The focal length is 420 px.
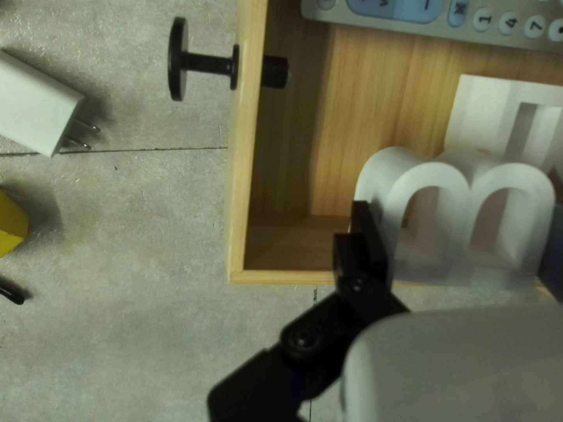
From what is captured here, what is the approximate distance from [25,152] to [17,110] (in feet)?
0.127

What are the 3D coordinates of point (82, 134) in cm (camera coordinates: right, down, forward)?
(-12.5, -4.8, 26.6)

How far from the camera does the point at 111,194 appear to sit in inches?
11.15

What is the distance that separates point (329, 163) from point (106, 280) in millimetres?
192

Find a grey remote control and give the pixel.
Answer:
[478, 22]

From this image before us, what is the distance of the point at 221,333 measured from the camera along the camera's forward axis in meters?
0.344

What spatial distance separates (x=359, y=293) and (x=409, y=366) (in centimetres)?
3.8

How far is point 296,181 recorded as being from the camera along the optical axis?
21.5cm

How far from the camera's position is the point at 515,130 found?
19.3 cm

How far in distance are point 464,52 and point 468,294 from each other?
10.05 inches

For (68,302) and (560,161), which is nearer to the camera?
(560,161)

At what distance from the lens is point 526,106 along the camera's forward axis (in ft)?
0.618

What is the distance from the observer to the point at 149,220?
29.6cm

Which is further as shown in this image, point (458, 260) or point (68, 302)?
point (68, 302)

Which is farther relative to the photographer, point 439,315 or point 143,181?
point 143,181

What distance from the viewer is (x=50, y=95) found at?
0.765 ft

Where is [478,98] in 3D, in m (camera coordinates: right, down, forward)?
(0.092, -0.053, 0.194)

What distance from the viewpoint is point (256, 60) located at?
134 mm
